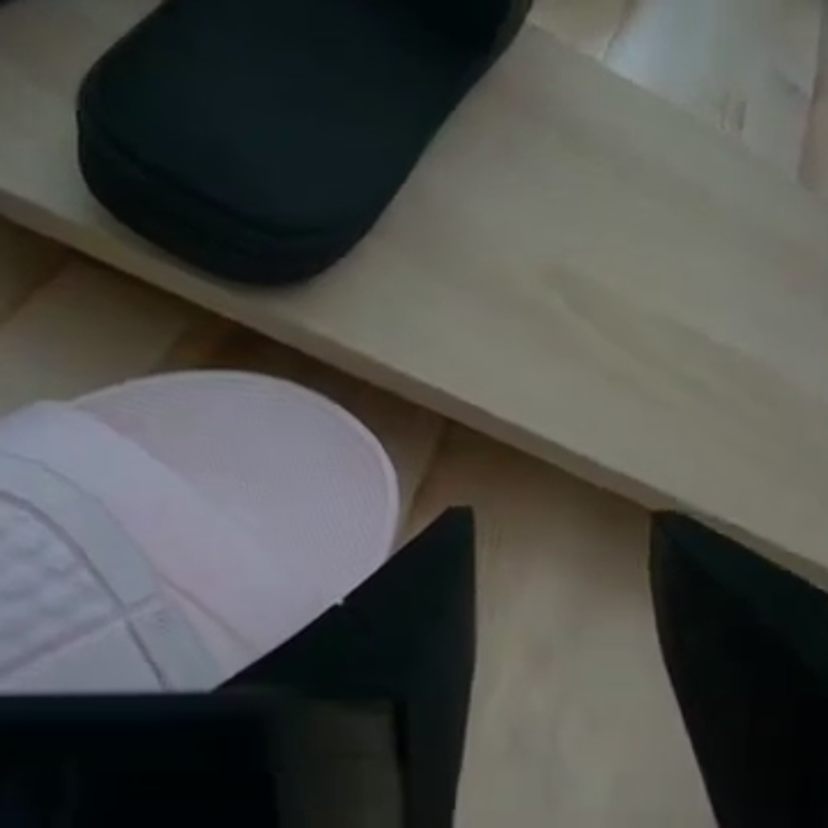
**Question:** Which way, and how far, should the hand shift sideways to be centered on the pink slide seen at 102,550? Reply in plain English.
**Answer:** I need to move sideways to line up with the pink slide seen at 102,550, and the move is 81 millimetres left.

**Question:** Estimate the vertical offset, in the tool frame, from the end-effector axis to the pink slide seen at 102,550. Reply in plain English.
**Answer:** In the gripper's frame, the pink slide seen at 102,550's up/down displacement from the approach line is 12 millimetres down.

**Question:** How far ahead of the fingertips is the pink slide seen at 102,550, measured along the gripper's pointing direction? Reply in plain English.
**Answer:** The approach depth from the fingertips to the pink slide seen at 102,550 is about 21 millimetres.

